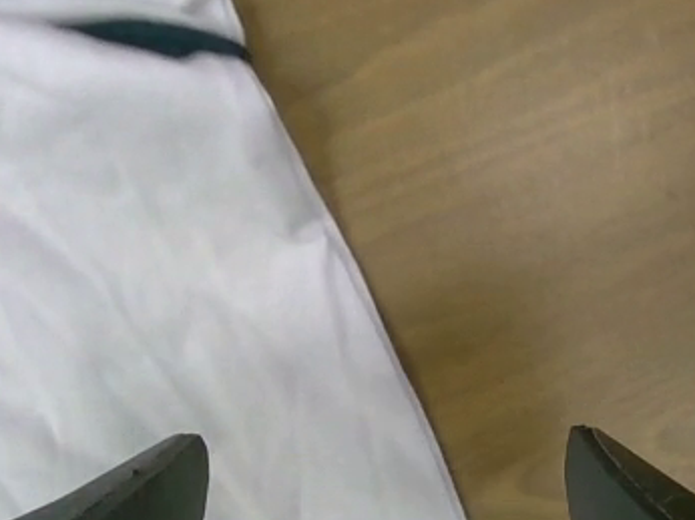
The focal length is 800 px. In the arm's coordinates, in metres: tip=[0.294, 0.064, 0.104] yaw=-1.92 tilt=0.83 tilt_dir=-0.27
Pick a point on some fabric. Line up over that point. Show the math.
Fabric: at (57, 251)
Going straight down, the gripper lands at: (418, 399)
Error right in the picture: about -0.106 m
Error up in the picture: about 0.043 m
Picture right, in the arm's axes = (cos(yaw), sin(yaw)) = (cos(-1.92), sin(-1.92)) = (-0.342, -0.940)
Picture up, in the arm's axes = (-sin(yaw), cos(yaw)) = (0.940, -0.342)
Move = error right * picture right + error up * picture up = -0.106 * (-0.342, -0.940) + 0.043 * (0.940, -0.342) = (0.077, 0.085) m
Goal = tip + move = (0.294, 0.064) + (0.077, 0.085) = (0.371, 0.149) m
Length of the move = sqrt(0.077^2 + 0.085^2) = 0.115 m
Lined up to begin with (within 0.02 m)? 0.115 >= 0.02, so no
